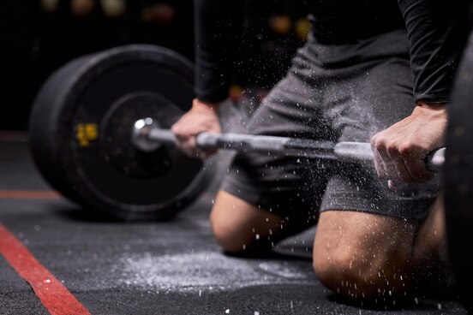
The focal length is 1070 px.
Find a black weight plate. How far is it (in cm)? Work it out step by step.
Pixel: (108, 132)
Opposite edges: (104, 51), (137, 219)
Span in the image = √((137 − 104)² + (219 − 51)²) = 171 px
True span ≈ 45.6 cm
Distance = focal length × true span ÷ span in the image = 1070 × 45.6 ÷ 171 = 285.3 cm
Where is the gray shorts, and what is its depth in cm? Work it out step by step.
Pixel: (332, 115)
Opposite edges: (280, 214), (397, 31)
Span in the image = √((397 − 280)² + (214 − 31)²) = 217 px
True span ≈ 45.6 cm
Distance = focal length × true span ÷ span in the image = 1070 × 45.6 ÷ 217 = 224.8 cm
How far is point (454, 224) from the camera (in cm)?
150.4
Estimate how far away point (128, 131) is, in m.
2.853
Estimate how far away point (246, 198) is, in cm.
241.5
